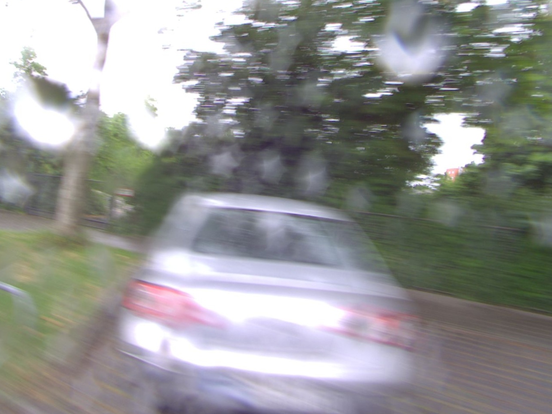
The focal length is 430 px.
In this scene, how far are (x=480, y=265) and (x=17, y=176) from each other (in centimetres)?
1418

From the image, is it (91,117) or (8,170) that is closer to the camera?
(91,117)

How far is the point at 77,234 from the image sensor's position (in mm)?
7240

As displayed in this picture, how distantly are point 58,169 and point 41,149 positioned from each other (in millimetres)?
903

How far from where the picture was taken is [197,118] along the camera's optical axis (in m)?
10.5

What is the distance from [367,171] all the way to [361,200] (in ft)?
4.79

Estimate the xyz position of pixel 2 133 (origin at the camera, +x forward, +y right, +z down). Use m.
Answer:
(13.85, -9.32, -2.41)

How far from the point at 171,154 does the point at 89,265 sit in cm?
586

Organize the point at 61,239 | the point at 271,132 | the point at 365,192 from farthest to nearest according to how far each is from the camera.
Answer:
the point at 365,192, the point at 271,132, the point at 61,239

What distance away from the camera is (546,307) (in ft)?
23.7

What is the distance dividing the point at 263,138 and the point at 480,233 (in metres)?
4.50

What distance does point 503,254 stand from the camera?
25.2 feet

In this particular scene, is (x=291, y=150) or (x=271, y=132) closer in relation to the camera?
(x=271, y=132)

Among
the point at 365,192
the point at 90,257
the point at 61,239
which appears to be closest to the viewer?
the point at 90,257

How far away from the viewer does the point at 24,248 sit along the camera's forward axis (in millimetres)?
6858

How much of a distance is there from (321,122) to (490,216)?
3902 millimetres

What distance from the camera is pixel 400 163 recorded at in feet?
31.5

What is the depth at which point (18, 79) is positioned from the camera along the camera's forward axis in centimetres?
3581

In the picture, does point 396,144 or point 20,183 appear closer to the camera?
point 396,144

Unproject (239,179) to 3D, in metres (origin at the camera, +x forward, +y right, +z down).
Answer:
(10.29, -0.89, -0.64)

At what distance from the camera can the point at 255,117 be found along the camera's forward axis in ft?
31.6

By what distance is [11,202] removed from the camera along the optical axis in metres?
13.8

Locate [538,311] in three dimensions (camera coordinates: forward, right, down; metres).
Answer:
(7.24, 4.22, 1.63)
